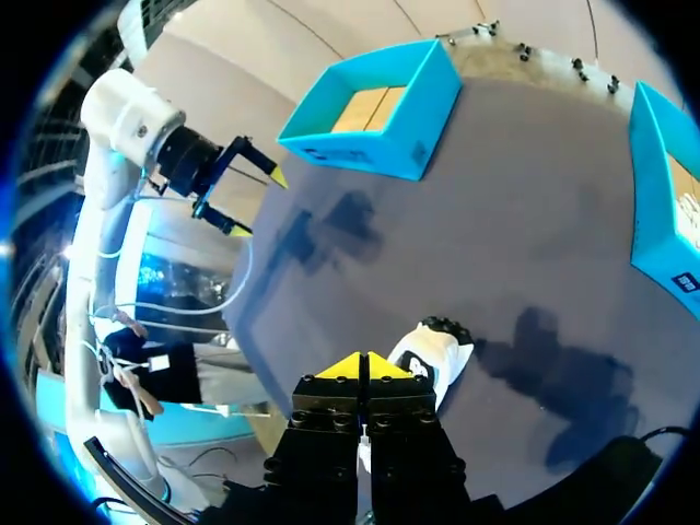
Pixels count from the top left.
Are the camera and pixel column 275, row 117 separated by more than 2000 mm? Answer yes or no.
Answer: No.
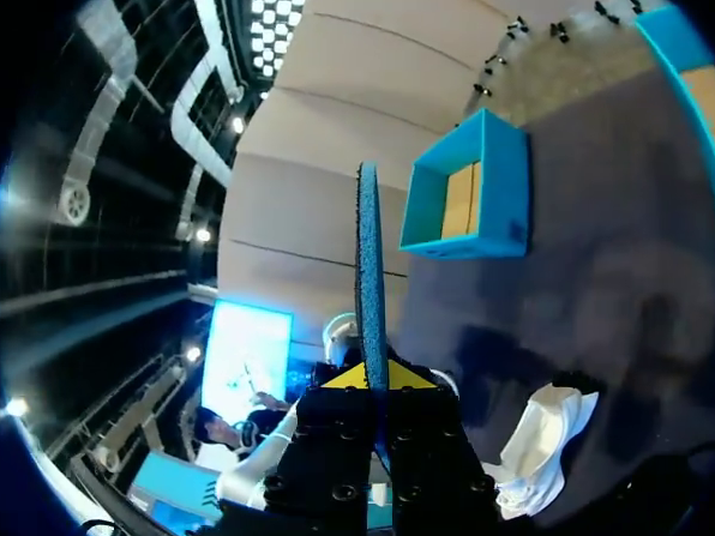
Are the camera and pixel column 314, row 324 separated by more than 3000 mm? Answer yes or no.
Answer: No.
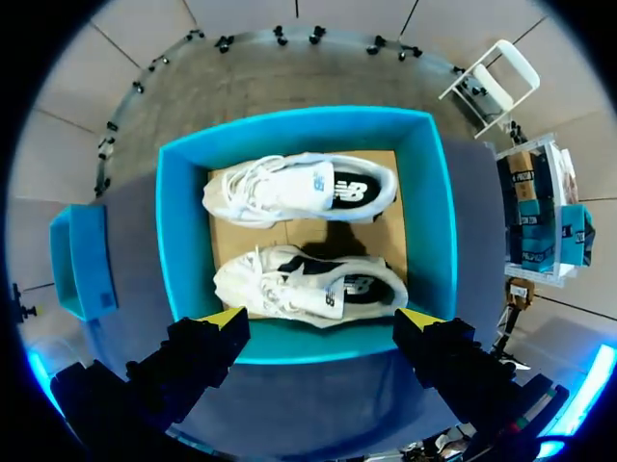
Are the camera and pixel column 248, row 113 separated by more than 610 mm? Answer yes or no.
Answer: Yes.
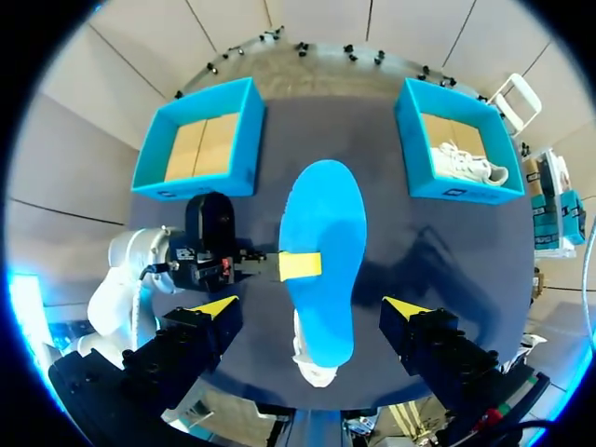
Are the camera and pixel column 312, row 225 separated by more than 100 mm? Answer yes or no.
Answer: Yes.
